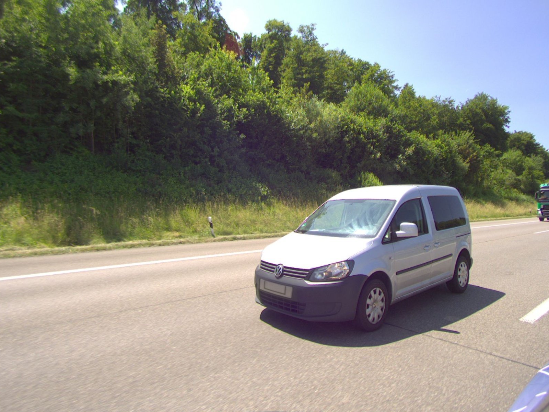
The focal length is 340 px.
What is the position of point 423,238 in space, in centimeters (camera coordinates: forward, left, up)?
(491, -215, -44)

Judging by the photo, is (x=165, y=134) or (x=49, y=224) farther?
(x=165, y=134)

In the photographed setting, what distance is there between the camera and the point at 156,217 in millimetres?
16115

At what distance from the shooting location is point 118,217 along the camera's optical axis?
1499cm

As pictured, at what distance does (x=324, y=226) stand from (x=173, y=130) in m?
17.7

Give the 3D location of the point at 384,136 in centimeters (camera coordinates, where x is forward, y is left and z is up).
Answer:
(3440, -1118, 679)

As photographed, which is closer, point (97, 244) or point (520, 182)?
point (97, 244)

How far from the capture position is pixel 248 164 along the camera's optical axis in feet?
77.0

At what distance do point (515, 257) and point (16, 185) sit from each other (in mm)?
18496

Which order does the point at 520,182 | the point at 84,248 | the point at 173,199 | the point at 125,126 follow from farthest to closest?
the point at 520,182
the point at 125,126
the point at 173,199
the point at 84,248

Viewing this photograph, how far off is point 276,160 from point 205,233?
45.5ft

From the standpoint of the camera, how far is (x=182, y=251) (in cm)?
1063

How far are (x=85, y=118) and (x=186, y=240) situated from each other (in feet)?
35.7

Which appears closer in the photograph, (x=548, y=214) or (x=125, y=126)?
(x=125, y=126)

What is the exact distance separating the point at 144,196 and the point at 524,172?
8306cm

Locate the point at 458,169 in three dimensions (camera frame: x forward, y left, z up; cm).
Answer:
(4753, -2585, 494)

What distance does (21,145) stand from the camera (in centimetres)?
1631

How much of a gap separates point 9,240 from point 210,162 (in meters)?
12.7

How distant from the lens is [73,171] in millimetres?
16542

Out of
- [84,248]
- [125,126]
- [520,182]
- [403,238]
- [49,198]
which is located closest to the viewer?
[403,238]

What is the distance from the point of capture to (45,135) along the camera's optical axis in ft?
55.7

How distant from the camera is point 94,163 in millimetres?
17405

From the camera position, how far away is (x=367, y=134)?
34481mm
